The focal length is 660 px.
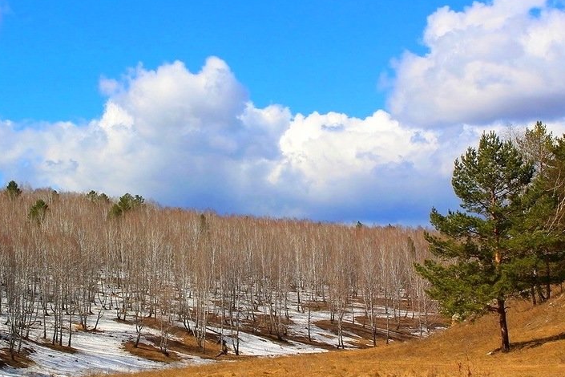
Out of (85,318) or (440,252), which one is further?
(85,318)

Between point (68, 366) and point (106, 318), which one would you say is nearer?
point (68, 366)

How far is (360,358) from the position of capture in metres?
36.3

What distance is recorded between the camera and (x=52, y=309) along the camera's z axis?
7424 cm

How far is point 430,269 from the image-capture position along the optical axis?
36.8 metres

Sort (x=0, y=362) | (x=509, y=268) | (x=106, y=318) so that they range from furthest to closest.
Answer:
(x=106, y=318), (x=0, y=362), (x=509, y=268)

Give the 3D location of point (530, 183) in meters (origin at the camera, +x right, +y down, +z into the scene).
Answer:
(14.04, -0.30, 38.02)

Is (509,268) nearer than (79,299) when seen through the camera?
Yes

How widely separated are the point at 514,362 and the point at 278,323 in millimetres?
50989

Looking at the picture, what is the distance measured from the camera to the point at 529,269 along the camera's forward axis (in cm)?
3442

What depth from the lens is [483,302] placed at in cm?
3369

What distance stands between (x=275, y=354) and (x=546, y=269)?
34550 mm

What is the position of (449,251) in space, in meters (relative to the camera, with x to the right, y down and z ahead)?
(8.81, 3.32, 35.12)

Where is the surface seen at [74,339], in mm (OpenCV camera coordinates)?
(-19980, 14541, 62573)

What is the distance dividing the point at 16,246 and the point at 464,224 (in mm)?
52036

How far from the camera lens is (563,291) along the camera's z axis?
45405 millimetres

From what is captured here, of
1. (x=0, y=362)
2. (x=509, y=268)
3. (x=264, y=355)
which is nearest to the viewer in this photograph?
(x=509, y=268)

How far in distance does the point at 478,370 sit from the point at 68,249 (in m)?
55.4

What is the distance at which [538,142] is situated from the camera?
53929 mm

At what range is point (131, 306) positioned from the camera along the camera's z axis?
7779cm

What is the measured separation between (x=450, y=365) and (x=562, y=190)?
23333 mm

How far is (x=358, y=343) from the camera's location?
75913 mm

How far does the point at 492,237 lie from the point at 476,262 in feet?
5.22
